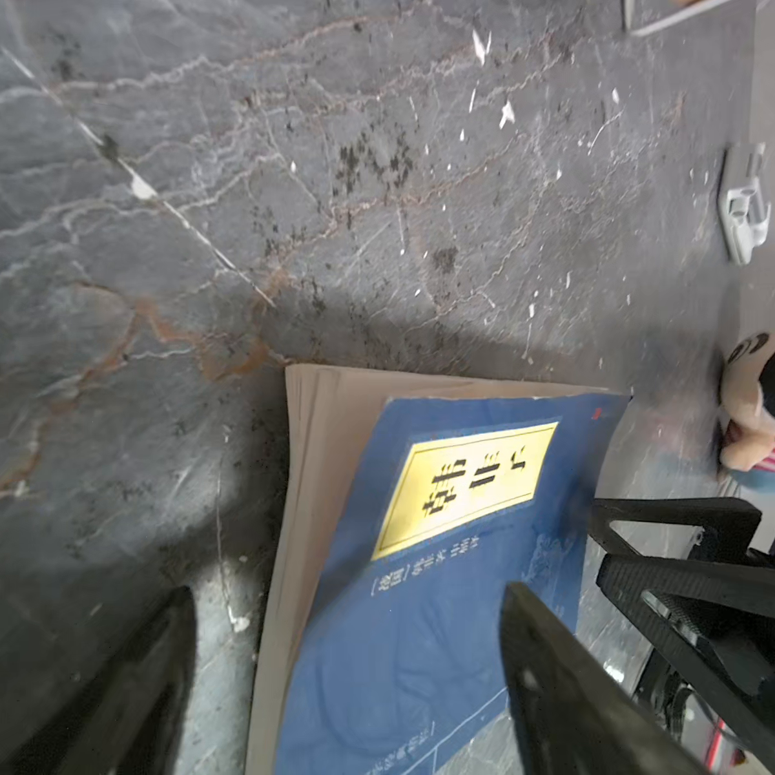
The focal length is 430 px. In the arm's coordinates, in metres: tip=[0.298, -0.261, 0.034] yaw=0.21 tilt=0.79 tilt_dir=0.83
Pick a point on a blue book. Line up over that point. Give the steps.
Blue book: pixel (442, 472)
Going straight down, the gripper lands at: (285, 575)
Error right in the image ≈ 0.039 m
Error up in the image ≈ 0.023 m
Image right, in the arm's axes = (cos(yaw), sin(yaw)) = (cos(0.21), sin(0.21)) = (0.978, 0.208)
Image up, in the arm's axes = (-sin(yaw), cos(yaw)) = (-0.208, 0.978)
Move = error right × image right + error up × image up = 0.039 × (0.978, 0.208) + 0.023 × (-0.208, 0.978) = (0.033, 0.031) m
New position = tip + move = (0.298, -0.261) + (0.033, 0.031) = (0.331, -0.230) m
Distance to move = √(0.033² + 0.031²) = 0.045 m
Lined up before the move (within 0.02 m)? 0.045 ≥ 0.02, so no
